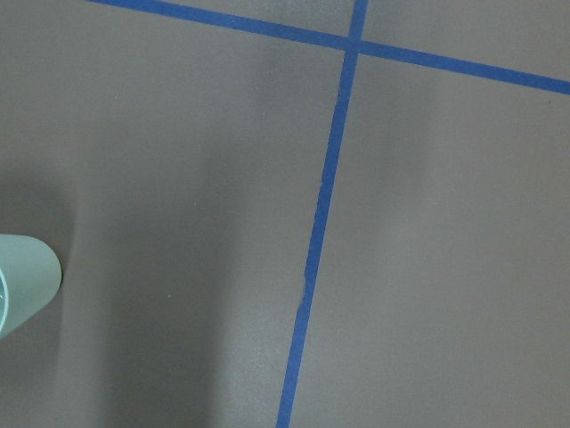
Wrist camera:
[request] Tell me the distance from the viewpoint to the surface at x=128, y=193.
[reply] 31.3 cm
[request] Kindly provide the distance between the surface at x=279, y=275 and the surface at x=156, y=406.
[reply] 14.0 cm
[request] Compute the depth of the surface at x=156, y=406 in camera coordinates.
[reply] 32.0 cm
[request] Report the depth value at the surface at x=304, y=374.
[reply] 32.4 cm
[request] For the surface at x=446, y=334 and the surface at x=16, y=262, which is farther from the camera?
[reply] the surface at x=446, y=334
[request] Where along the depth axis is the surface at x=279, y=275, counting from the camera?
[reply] 32.1 cm
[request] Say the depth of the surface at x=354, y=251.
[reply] 32.2 cm
